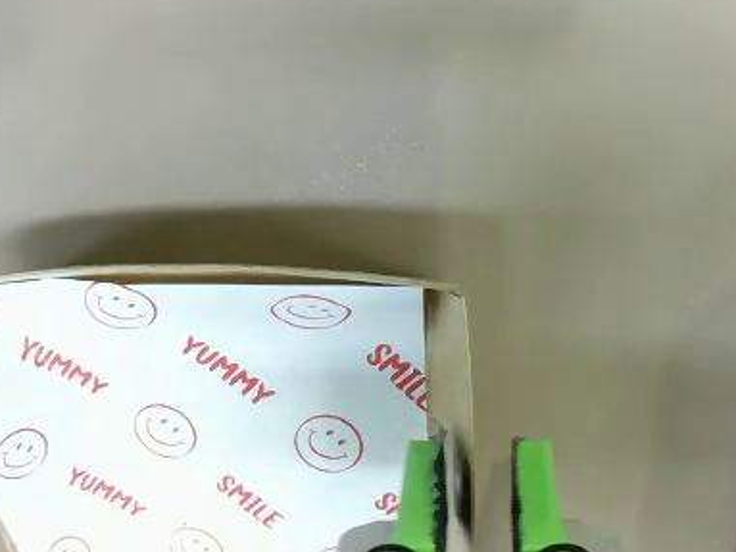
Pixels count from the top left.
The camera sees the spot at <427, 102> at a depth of 0.146 metres.
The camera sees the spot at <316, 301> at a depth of 0.148 metres.
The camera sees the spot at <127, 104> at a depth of 0.158 metres.
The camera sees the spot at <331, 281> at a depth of 0.144 metres.
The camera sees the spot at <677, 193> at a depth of 0.142 metres.
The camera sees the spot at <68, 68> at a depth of 0.158 metres.
